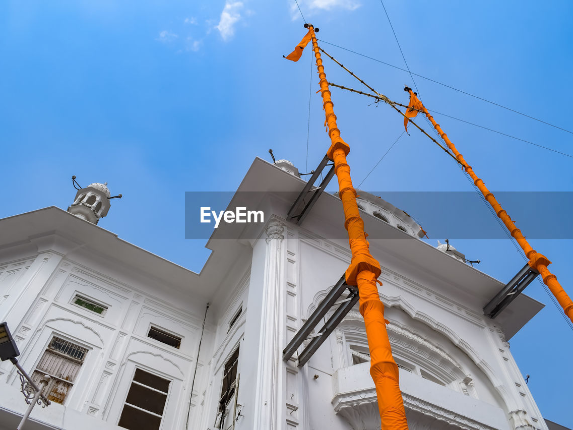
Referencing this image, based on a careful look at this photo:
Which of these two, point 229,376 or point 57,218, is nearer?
point 229,376

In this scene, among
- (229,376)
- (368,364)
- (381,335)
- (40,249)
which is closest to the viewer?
(381,335)

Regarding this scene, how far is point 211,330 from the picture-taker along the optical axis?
49.5 ft

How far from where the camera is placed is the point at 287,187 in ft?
44.7

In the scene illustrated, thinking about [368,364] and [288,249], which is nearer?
[368,364]

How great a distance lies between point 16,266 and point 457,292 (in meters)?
12.7

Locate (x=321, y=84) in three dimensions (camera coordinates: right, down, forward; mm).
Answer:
(863, -3195, 12493)

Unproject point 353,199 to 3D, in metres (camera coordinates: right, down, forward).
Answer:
(1.12, -0.26, 8.53)

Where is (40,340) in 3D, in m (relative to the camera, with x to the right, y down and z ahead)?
(-5.76, 2.94, 11.88)

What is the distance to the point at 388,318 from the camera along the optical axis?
514 inches

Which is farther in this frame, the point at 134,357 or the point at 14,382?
the point at 134,357

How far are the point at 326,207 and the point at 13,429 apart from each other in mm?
8836

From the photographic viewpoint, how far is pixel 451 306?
14.9 meters

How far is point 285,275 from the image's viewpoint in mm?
11578

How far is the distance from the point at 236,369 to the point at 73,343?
13.5 ft

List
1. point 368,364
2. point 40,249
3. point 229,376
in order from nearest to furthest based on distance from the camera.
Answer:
point 368,364 → point 229,376 → point 40,249

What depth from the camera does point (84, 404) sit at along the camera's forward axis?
11.3 metres

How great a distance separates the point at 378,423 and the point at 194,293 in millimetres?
7648

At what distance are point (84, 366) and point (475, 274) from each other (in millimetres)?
11002

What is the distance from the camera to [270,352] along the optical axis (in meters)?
9.54

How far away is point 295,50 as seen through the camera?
49.2 feet

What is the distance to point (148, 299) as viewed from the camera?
14.8 meters

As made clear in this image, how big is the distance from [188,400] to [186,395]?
0.39 feet
